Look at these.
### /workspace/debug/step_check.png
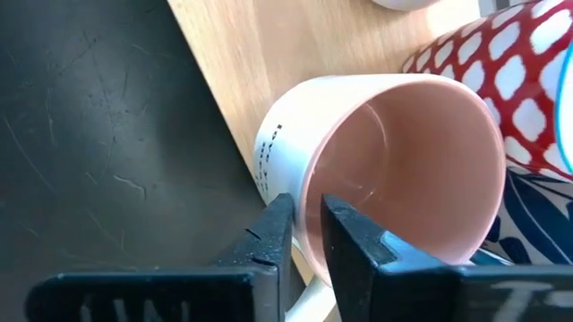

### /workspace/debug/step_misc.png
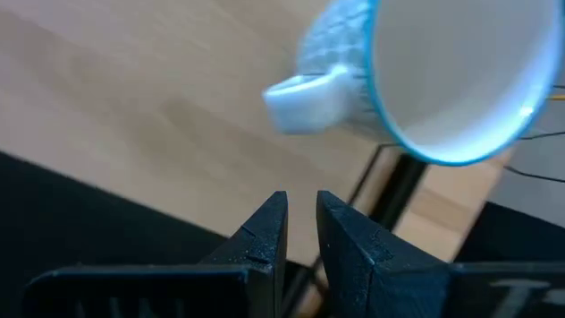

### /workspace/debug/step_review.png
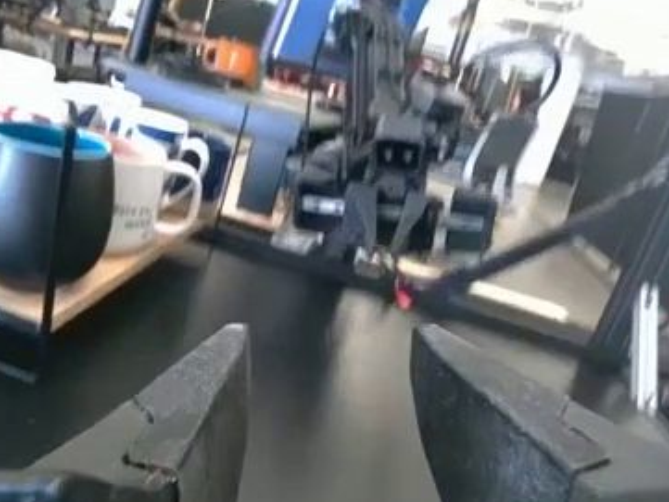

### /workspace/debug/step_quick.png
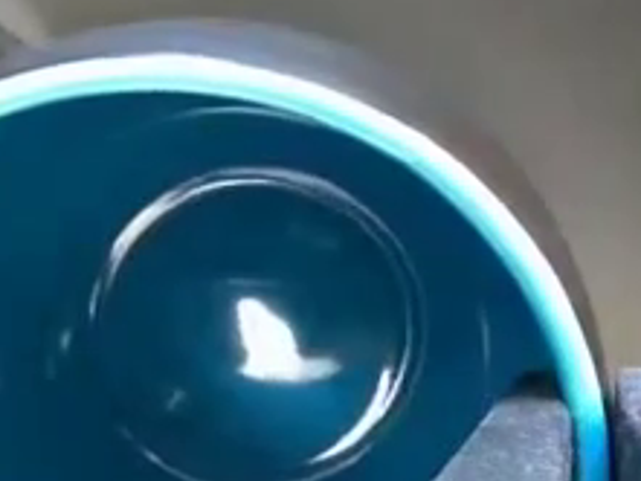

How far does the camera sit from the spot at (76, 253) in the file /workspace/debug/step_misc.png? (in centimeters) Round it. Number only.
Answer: 19
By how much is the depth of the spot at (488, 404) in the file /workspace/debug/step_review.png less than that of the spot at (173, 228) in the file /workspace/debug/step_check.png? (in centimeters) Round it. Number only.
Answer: 15
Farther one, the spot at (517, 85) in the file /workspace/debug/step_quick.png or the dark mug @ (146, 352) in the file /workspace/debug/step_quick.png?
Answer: spot at (517, 85) in the file /workspace/debug/step_quick.png
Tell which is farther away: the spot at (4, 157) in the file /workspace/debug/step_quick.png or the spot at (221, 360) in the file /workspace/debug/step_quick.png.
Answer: spot at (221, 360) in the file /workspace/debug/step_quick.png
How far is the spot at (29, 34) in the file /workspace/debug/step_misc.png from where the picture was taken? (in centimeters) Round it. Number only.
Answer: 15
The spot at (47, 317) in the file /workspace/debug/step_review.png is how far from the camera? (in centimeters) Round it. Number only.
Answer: 37
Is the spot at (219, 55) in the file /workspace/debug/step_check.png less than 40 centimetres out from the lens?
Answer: Yes
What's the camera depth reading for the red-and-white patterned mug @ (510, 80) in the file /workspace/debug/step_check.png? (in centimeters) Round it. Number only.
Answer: 11
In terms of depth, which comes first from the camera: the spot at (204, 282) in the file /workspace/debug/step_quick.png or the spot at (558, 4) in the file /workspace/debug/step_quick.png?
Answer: spot at (204, 282) in the file /workspace/debug/step_quick.png
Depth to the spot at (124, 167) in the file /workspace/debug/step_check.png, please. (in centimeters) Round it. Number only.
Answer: 21
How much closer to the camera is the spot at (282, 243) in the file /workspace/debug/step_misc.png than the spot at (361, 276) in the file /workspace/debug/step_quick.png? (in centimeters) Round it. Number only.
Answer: 7
